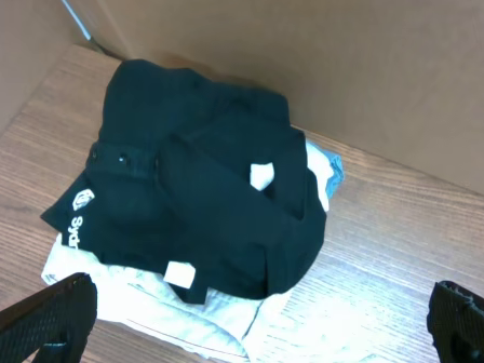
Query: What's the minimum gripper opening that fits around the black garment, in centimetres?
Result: In reality, the black garment is 25.6 cm wide.
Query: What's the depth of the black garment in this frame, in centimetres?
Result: From the lens, the black garment is about 32.5 cm away.
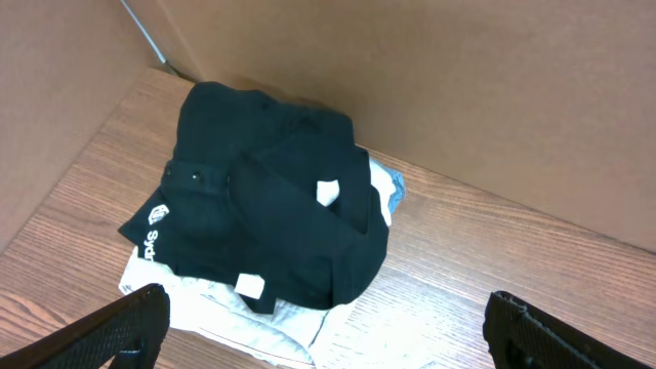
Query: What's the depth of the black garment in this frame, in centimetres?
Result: From the lens, the black garment is about 32.5 cm away.
